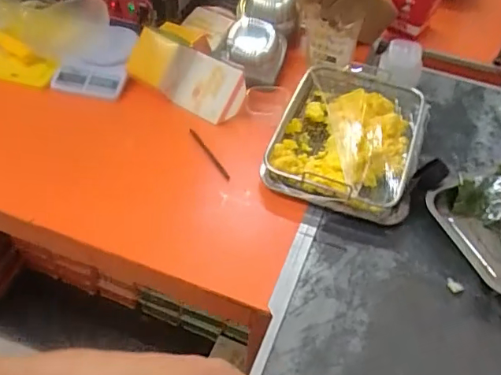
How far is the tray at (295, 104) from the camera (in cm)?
84.8
